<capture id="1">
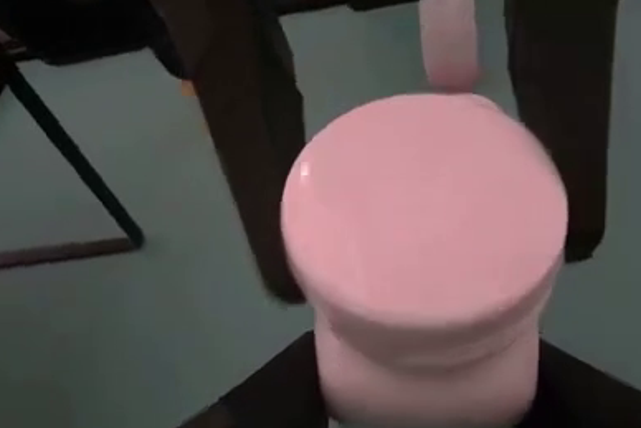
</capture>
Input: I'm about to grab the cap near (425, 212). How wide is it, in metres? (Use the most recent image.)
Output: About 0.037 meters
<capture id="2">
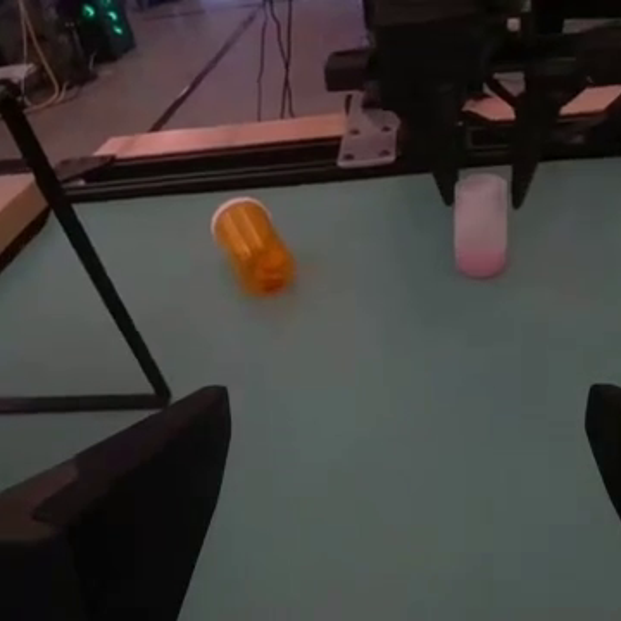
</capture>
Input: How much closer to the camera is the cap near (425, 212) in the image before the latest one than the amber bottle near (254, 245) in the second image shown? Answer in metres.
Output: 0.304 meters
